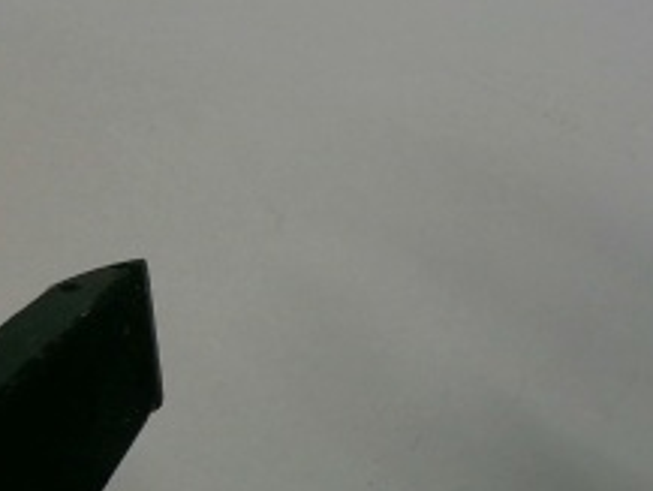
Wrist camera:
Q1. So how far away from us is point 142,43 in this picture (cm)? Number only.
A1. 23.7

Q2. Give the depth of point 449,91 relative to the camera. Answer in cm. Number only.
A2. 20.3

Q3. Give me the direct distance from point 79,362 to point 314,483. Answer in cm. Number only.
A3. 7.1

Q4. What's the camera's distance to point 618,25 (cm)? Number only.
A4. 21.4

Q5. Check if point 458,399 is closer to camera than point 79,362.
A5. Nope.

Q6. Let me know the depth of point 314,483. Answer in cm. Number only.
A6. 13.5

